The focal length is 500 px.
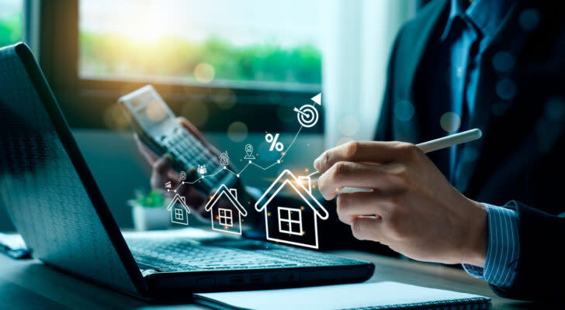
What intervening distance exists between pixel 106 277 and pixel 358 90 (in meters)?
1.47

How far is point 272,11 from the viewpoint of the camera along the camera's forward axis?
186 centimetres

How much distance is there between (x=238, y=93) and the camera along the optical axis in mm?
1704

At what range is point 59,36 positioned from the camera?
1.51m

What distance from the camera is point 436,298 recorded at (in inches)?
18.2

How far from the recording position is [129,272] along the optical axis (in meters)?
0.46

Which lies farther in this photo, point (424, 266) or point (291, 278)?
point (424, 266)

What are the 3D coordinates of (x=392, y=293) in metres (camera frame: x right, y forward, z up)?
(0.11, 0.50, -0.14)

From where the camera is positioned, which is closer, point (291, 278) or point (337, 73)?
point (291, 278)

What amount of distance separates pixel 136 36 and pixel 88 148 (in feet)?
1.36

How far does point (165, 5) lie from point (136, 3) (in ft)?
0.32

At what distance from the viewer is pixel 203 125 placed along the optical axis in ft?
5.40

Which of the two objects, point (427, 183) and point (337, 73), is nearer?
point (427, 183)

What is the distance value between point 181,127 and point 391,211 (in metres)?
0.48

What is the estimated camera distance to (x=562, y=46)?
3.28 feet

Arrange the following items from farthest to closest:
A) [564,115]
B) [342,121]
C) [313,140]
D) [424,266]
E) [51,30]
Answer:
[342,121] → [51,30] → [564,115] → [424,266] → [313,140]

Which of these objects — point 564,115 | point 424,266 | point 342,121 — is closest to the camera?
point 424,266

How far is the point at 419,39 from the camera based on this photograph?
1.30 m

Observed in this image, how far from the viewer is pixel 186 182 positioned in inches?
29.7

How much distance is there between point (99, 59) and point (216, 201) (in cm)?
109

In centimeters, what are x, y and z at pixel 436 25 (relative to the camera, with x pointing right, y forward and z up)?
(39, 126, 33)

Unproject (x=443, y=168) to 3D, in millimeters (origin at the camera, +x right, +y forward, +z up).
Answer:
(387, 1199, -33)

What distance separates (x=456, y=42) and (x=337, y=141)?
61 cm
